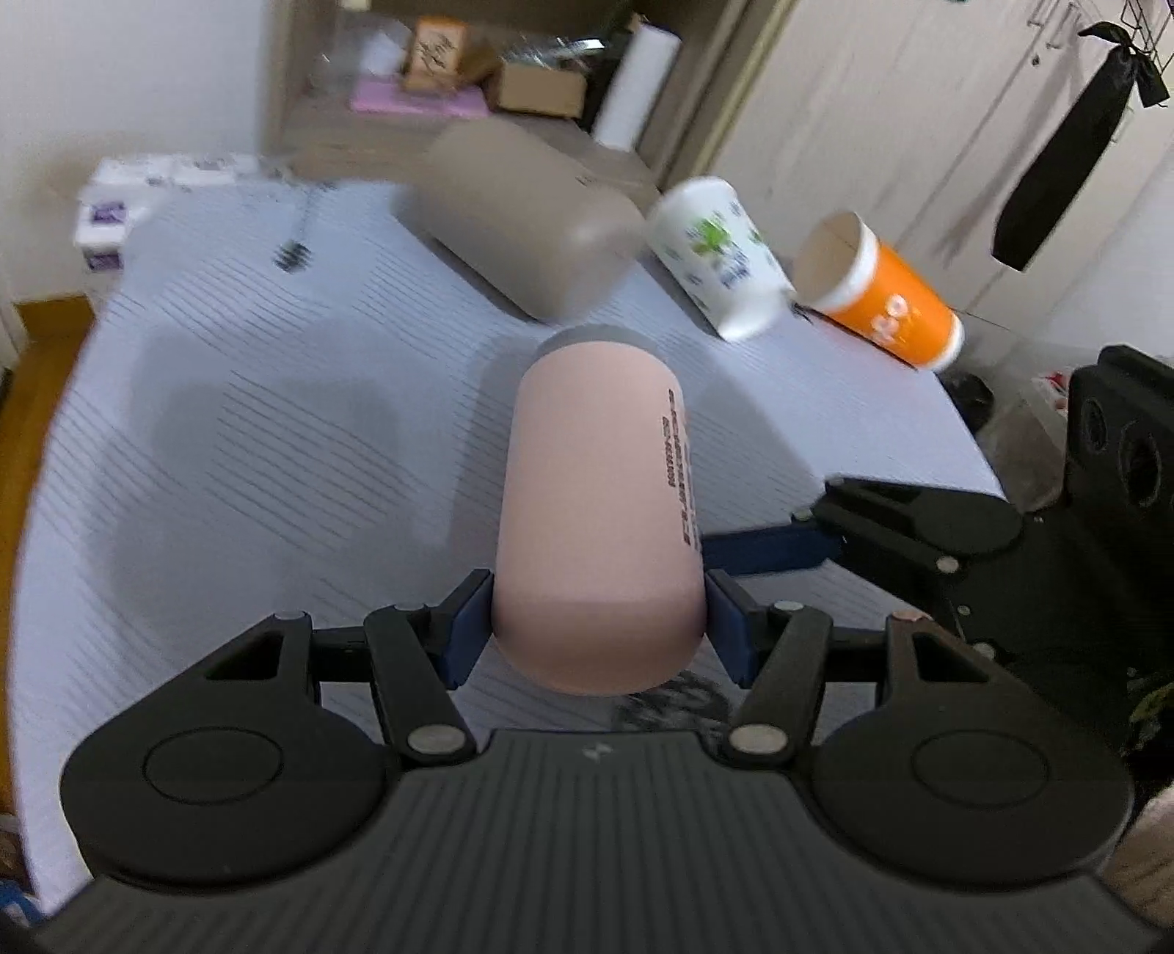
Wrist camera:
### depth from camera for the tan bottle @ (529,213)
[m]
~0.225 m

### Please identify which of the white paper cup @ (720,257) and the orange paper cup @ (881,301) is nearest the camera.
the white paper cup

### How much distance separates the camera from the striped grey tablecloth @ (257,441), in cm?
~18.3 cm

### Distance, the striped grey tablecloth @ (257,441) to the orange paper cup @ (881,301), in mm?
~383 mm

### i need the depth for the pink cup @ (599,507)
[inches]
~5.5 in

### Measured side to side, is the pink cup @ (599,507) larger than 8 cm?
no

